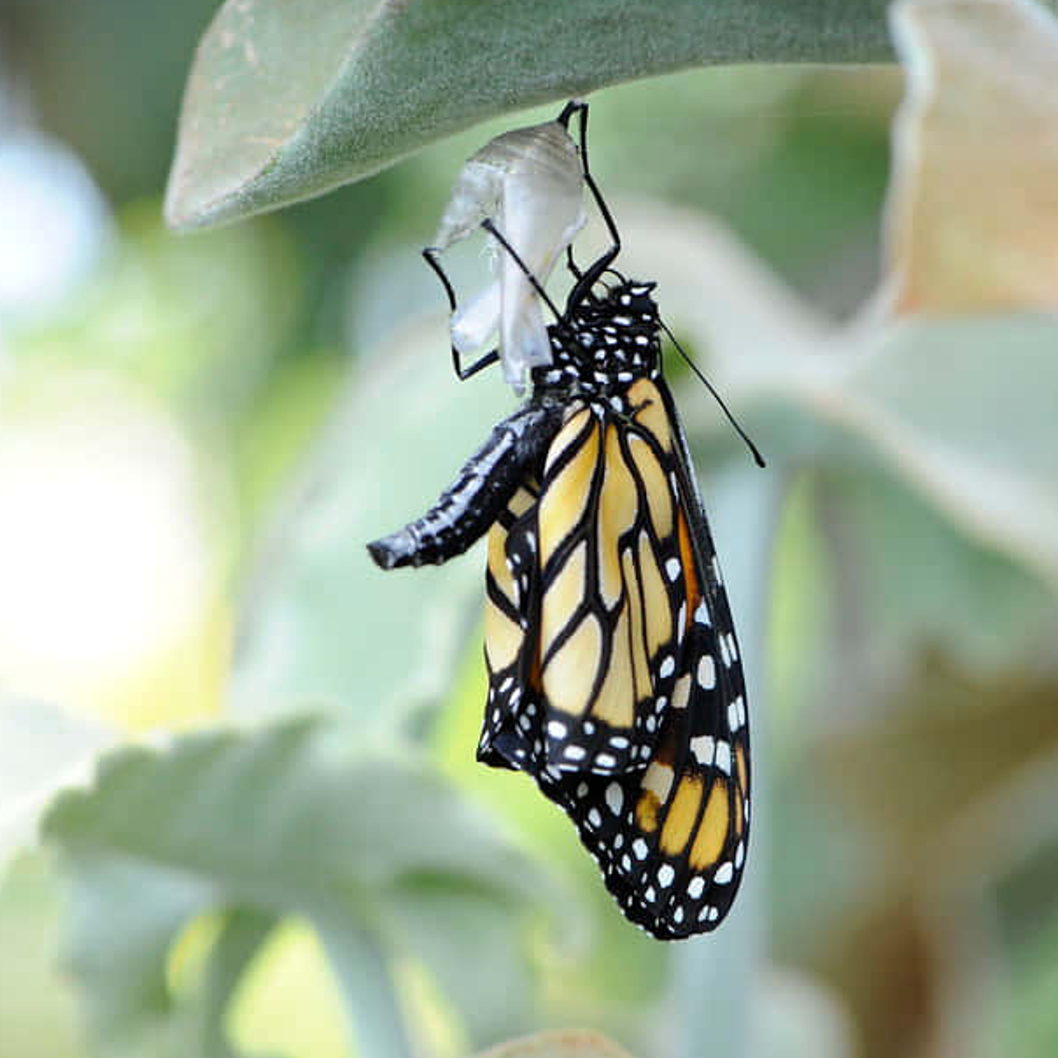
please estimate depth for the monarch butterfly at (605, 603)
It's about 266 mm away.

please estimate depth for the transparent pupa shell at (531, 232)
It's about 248 mm away.

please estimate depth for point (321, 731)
It's about 255 mm away.

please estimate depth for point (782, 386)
It's about 335 mm away.

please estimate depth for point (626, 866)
It's about 259 mm away.

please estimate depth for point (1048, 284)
It's about 215 mm away.

